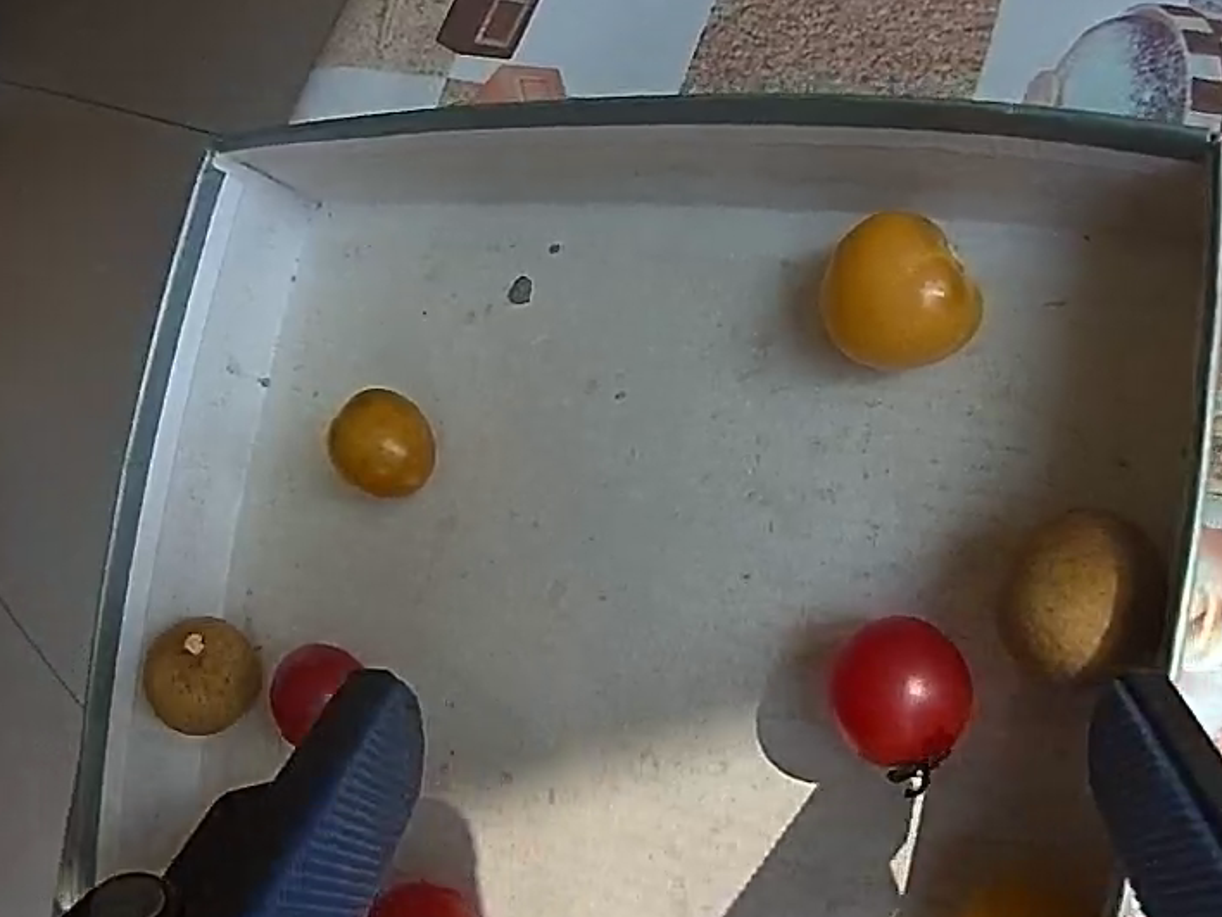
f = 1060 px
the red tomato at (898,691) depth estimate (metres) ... 0.146
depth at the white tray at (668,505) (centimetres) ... 18.8
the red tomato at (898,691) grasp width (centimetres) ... 2.1
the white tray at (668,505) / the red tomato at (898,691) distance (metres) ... 0.060
